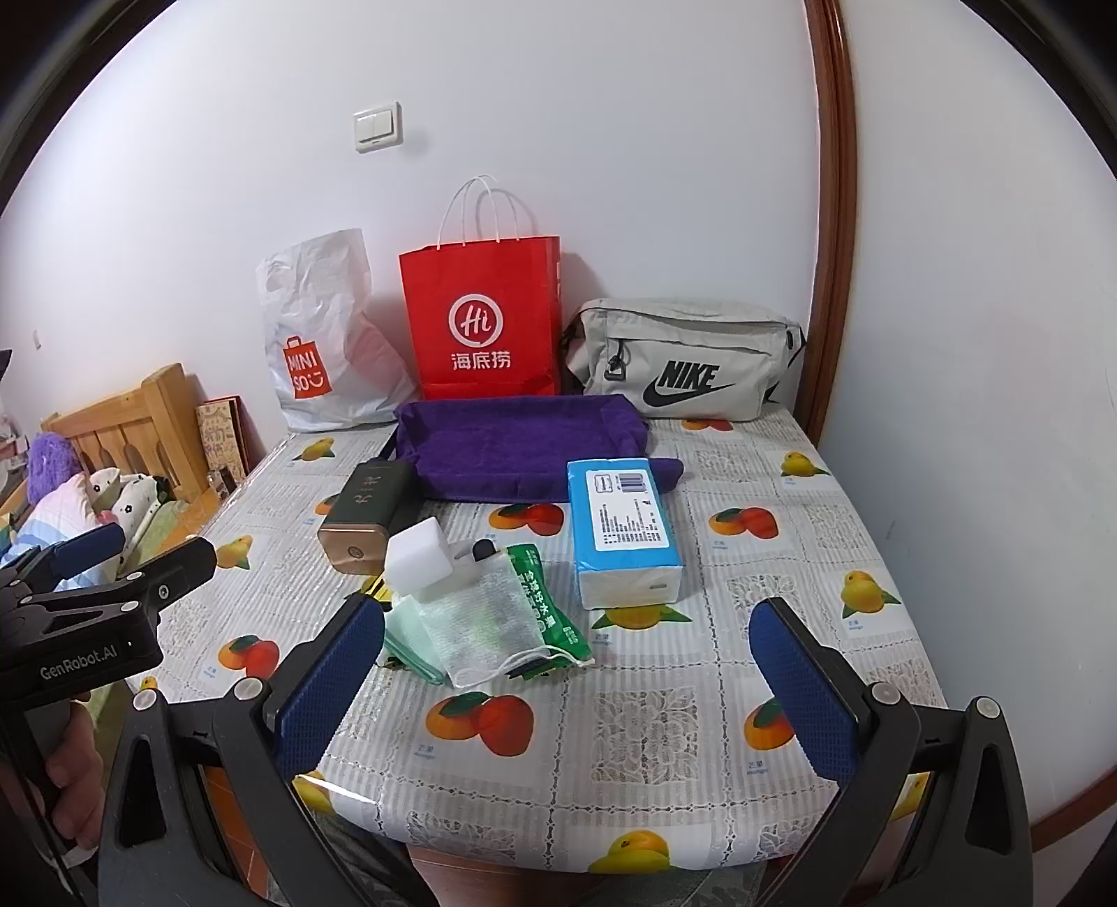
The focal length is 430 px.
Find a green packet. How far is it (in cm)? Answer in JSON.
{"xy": [556, 628], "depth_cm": 31.9}
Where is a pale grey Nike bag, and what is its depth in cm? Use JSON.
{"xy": [681, 357], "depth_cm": 61.2}
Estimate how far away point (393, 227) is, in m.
0.631
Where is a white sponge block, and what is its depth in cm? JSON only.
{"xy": [417, 559], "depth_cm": 31.2}
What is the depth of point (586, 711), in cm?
29.3
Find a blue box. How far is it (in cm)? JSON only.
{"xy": [626, 555], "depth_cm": 35.3}
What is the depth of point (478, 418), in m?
0.655
